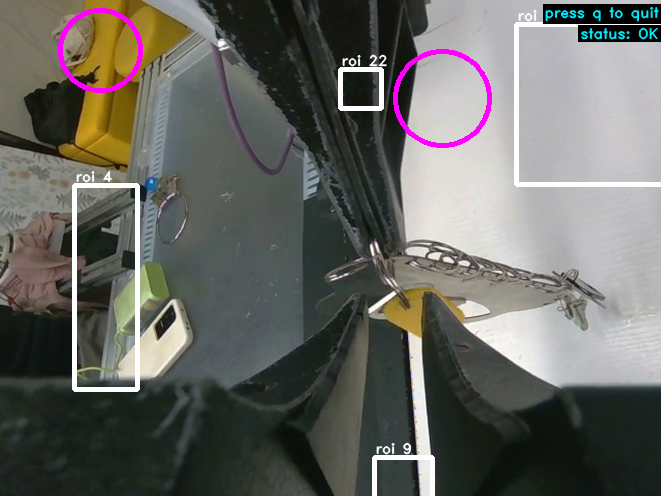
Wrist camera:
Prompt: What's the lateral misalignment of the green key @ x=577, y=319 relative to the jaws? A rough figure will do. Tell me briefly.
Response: Estimate: 14 cm right.

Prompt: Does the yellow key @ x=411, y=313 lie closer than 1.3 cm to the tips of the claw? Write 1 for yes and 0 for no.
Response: 0

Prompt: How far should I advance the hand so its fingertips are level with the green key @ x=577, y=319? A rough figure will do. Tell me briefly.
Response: Close to 10 cm.

